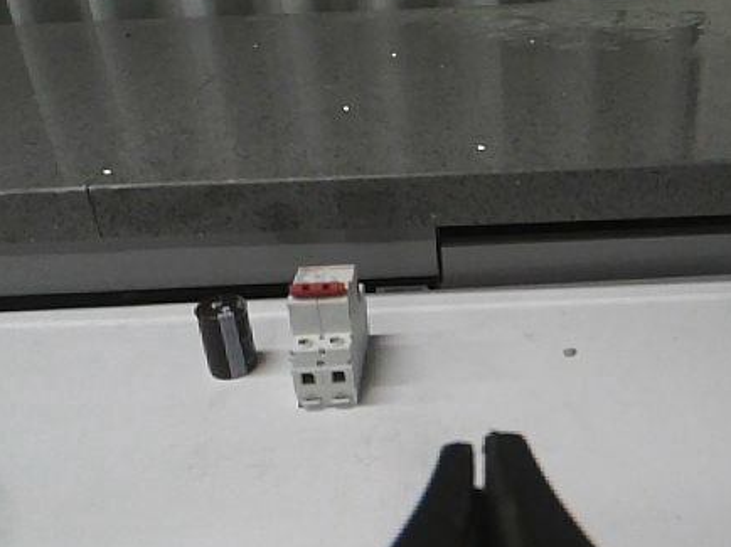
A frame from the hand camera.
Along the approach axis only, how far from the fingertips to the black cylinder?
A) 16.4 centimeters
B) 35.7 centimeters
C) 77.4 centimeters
B)
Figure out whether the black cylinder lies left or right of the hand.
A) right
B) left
B)
